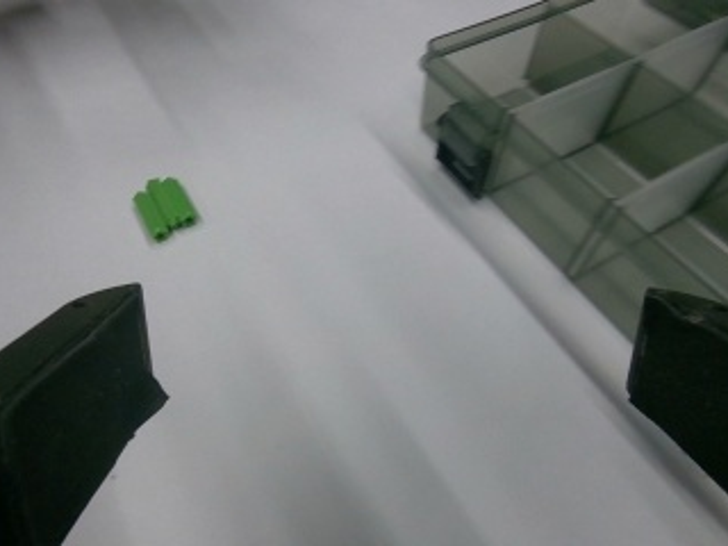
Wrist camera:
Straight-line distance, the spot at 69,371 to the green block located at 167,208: 13.6 centimeters.
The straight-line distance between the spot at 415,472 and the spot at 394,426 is 1.4 centimeters.
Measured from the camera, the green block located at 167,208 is 19.0 centimeters away.
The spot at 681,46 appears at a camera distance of 20.0 centimeters.
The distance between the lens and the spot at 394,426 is 15.2 centimeters.
